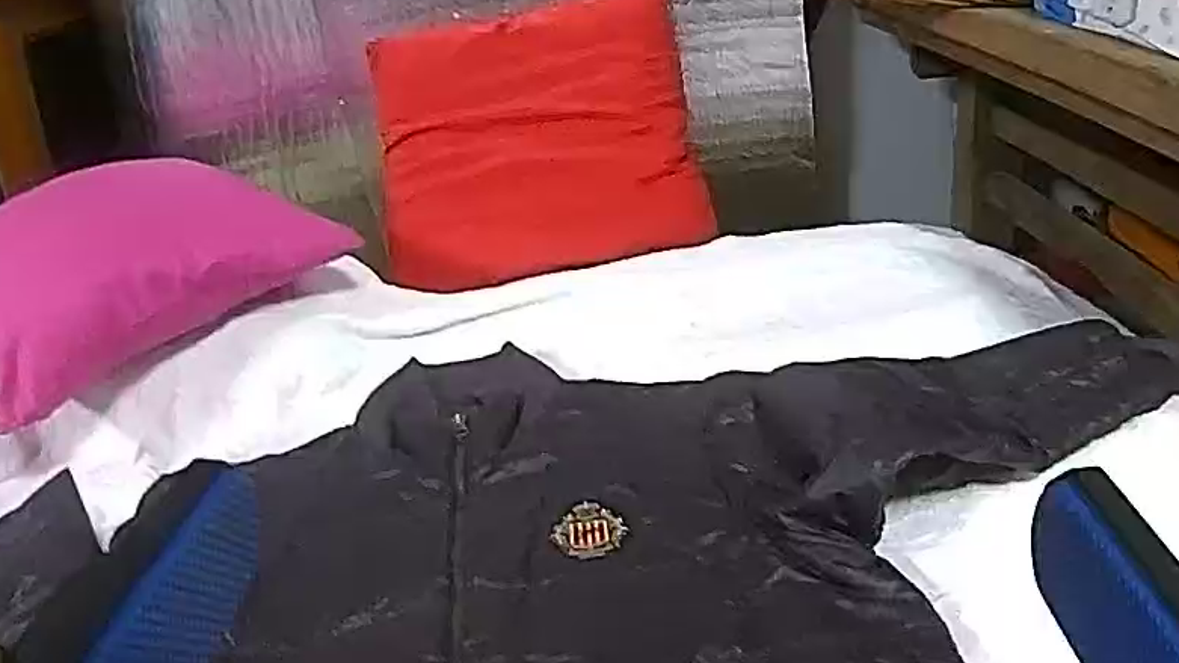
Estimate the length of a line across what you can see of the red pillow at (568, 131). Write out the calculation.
True size ~ 37.9 cm
Opposite edges: (384, 169), (684, 108)
Size in pixels = sqrt((684 - 384)**2 + (169 - 108)**2) = 306 px
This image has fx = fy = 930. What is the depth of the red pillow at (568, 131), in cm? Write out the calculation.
Depth = focal length * true size / size in pixels = 930 * 37.9 / 306 = 115.2 cm
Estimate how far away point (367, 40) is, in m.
1.189
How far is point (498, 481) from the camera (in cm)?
61.2
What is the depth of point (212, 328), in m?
0.812
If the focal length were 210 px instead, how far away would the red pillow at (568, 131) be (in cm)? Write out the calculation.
Depth = focal length * true size / size in pixels = 210 * 37.9 / 306 = 26.0 cm
